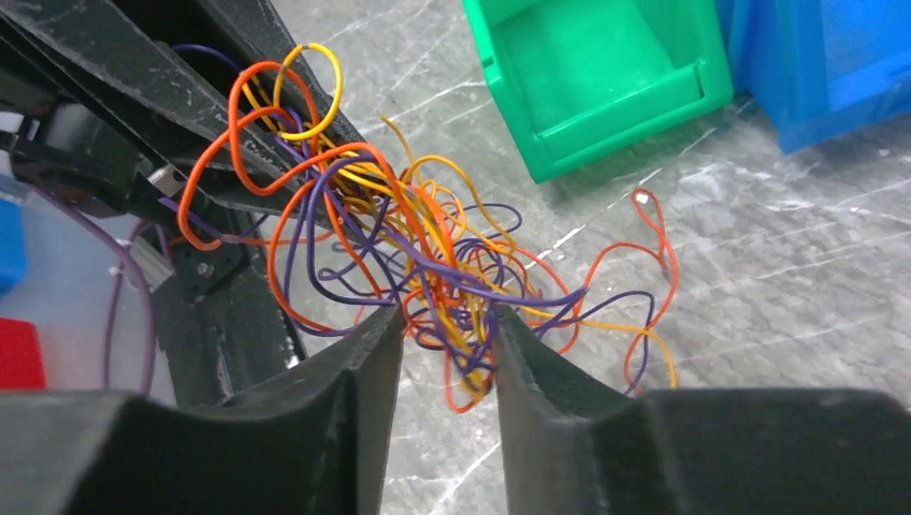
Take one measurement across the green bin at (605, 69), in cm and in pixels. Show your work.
Actual span ≈ 12.2 cm
Edge pixels: (492, 94), (719, 28)
Span in the image = √((719 − 492)² + (94 − 28)²) = 236 px
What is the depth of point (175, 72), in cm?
13.4
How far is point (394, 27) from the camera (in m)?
0.432
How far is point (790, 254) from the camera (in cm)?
24.6
